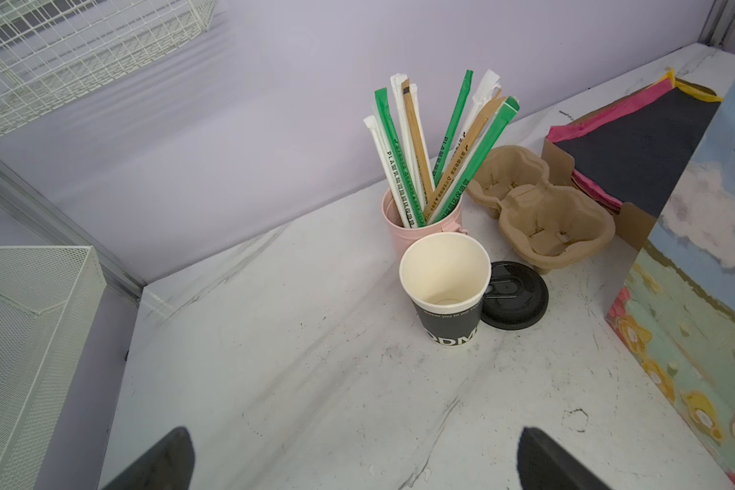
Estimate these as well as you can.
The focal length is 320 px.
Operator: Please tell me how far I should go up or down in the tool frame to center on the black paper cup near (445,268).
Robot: Down: 8.0 cm.
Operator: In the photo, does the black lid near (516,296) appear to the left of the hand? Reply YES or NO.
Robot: NO.
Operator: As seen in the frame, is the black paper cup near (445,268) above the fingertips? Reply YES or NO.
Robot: YES.
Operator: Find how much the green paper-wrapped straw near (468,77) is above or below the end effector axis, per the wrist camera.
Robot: Up: 9.8 cm.
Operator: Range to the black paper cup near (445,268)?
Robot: 36.2 cm.
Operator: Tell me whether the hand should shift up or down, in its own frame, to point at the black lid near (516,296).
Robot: Down.
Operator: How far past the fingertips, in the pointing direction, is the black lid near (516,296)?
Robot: 26.1 cm.
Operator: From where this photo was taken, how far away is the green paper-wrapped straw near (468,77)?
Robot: 33.3 cm.
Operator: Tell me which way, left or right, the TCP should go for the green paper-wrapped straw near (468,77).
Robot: Right.
